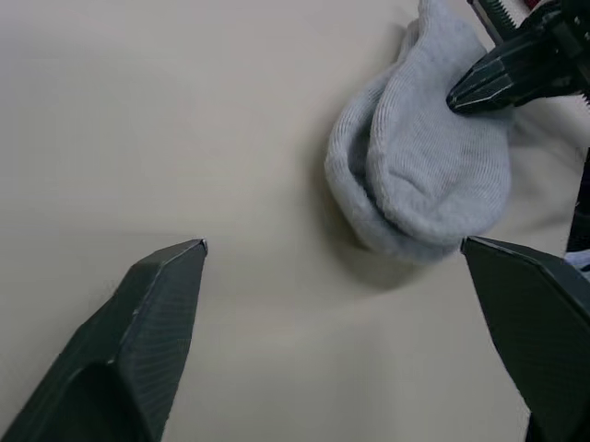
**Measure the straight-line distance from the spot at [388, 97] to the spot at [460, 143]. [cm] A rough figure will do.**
Estimated: 5 centimetres.

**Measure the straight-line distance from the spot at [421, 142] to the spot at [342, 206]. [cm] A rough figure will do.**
Estimated: 6 centimetres.

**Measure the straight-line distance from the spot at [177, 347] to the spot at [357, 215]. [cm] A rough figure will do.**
Estimated: 7 centimetres.

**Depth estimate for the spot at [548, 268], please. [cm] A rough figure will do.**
It's 7 centimetres away.

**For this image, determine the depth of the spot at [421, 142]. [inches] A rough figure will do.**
That's 6 inches.

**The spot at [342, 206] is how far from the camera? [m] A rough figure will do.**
It's 0.12 metres away.

